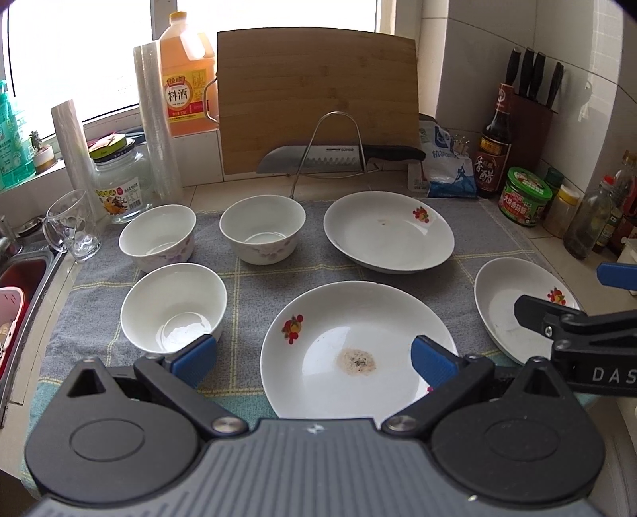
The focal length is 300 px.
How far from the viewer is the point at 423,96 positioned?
54.8 cm

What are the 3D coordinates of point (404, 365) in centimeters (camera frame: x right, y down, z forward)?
(8.8, 9.5, 27.1)

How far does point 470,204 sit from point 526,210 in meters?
0.115

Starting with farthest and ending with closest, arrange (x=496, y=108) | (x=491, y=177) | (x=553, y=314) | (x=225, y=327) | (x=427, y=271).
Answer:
1. (x=491, y=177)
2. (x=496, y=108)
3. (x=427, y=271)
4. (x=225, y=327)
5. (x=553, y=314)

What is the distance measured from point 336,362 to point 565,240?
517 mm

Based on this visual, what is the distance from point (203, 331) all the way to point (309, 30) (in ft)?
1.576

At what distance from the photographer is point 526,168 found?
1.636ft

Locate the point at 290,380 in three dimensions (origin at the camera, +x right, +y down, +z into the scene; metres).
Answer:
(-0.023, 0.101, 0.254)

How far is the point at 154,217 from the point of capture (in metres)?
0.380

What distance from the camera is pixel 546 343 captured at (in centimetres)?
28.2

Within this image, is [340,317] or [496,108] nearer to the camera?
[340,317]

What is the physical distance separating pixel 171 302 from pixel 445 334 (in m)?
0.287

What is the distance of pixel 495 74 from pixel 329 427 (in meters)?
0.723

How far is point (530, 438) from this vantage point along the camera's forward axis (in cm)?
4.4

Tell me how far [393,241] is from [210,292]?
0.848 feet

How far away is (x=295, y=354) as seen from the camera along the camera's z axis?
0.276m

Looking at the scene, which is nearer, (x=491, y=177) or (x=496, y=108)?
(x=496, y=108)

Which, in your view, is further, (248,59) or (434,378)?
(248,59)

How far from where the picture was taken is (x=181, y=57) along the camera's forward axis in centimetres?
38.1

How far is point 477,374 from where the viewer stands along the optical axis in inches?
3.12

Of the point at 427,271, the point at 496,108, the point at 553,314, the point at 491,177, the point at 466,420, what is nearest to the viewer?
the point at 466,420

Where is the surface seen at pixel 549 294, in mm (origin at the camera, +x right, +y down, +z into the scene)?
(332, 38, 325)

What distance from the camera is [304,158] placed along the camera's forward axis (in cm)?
46.3
